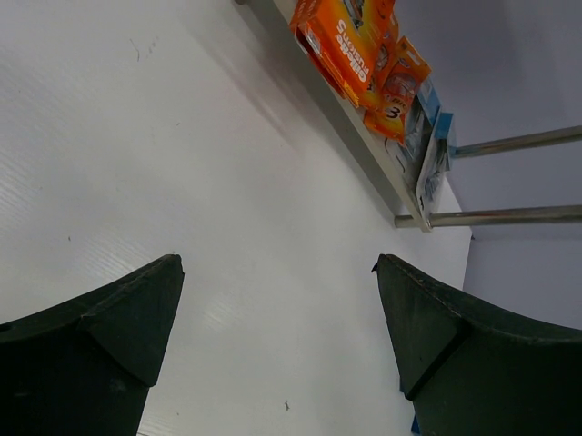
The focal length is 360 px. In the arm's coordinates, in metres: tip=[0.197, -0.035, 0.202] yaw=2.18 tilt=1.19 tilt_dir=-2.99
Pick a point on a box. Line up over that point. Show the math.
Box: at (340, 34)
Going straight down, the gripper lands at: (104, 260)
Error right in the image ≈ 0.168 m
Error up in the image ≈ 0.220 m
Image right, in the arm's axes = (cos(yaw), sin(yaw)) = (cos(2.18), sin(2.18)) = (-0.572, 0.820)
Image up, in the arm's axes = (-sin(yaw), cos(yaw)) = (-0.820, -0.572)
Move = error right × image right + error up × image up = 0.168 × (-0.572, 0.820) + 0.220 × (-0.820, -0.572) = (-0.276, 0.012) m
Goal = tip + move = (0.197, -0.035) + (-0.276, 0.012) = (-0.079, -0.023) m
Distance to move = √((-0.276)² + 0.012²) = 0.276 m
Lined up before moving (within 0.02 m)? 0.276 ≥ 0.02, so no
